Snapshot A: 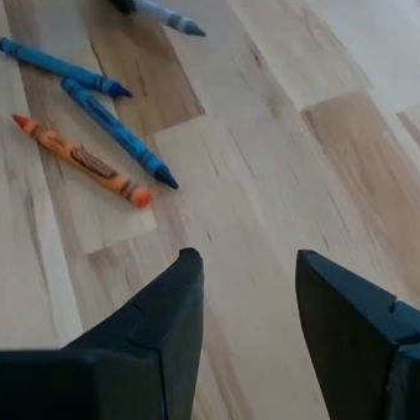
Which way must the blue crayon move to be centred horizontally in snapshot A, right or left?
right
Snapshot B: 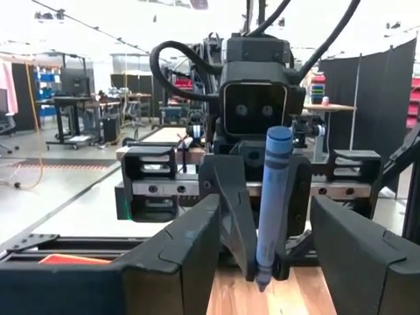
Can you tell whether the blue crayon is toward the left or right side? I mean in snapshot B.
right
